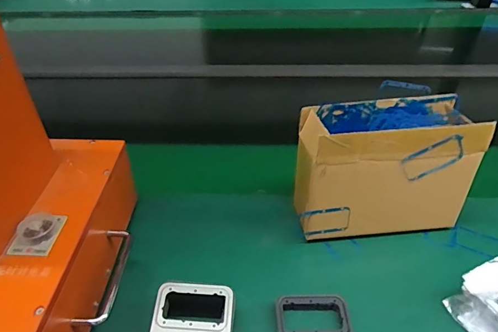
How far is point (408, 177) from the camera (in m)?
0.42
